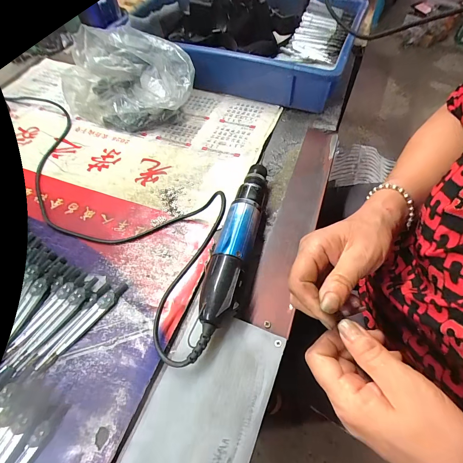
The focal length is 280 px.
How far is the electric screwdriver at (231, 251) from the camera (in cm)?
30.8
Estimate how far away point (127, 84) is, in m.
0.415
